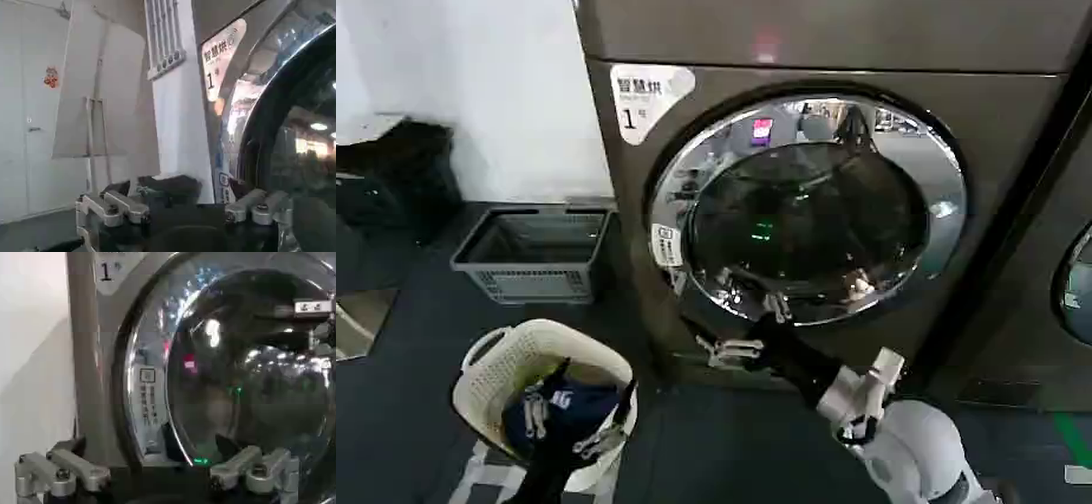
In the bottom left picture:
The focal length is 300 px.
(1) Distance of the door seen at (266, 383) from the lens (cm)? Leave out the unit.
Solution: 60
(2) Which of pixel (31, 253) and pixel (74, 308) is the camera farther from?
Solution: pixel (31, 253)
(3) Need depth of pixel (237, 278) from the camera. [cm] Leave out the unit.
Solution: 57
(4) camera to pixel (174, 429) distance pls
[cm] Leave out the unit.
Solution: 50
